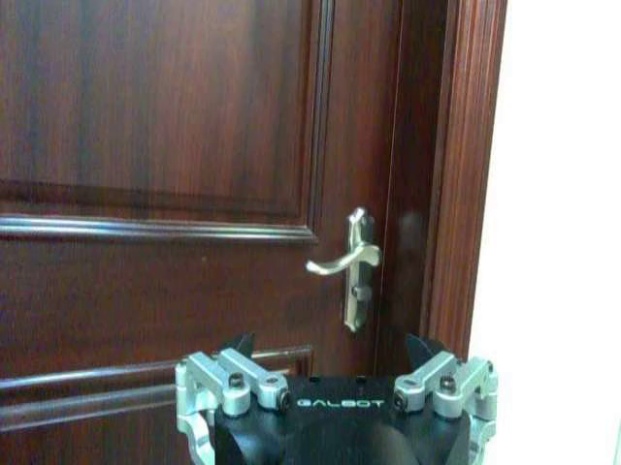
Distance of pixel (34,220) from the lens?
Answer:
approx. 34.6 centimetres
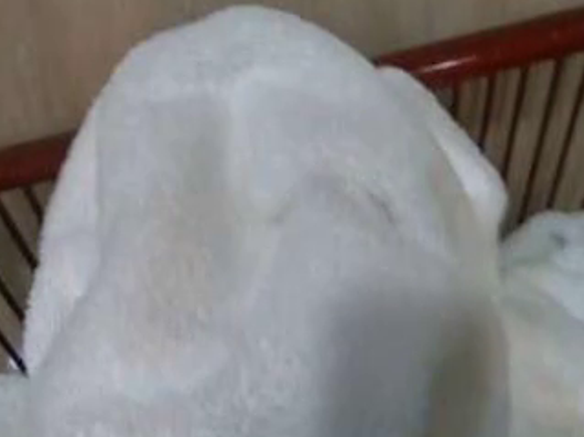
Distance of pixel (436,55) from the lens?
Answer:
approx. 29.3 centimetres
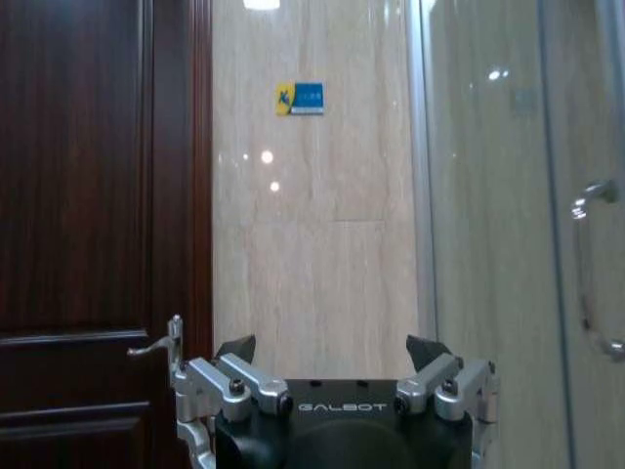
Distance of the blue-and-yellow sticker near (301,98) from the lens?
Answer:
approx. 80.9 centimetres
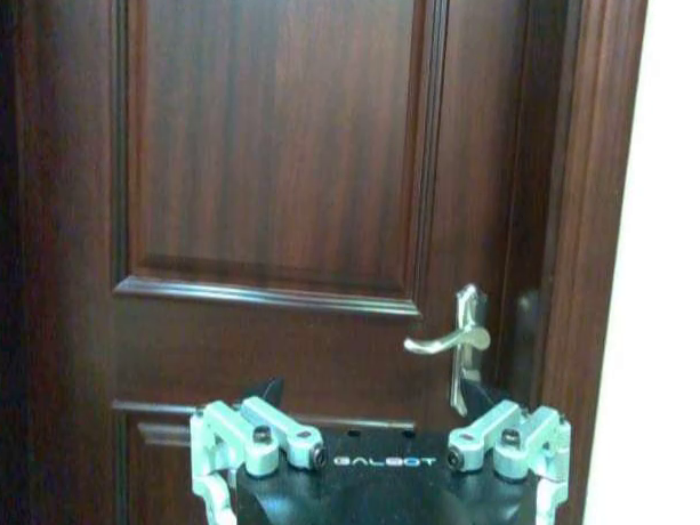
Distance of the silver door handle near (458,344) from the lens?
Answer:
approx. 53.5 centimetres
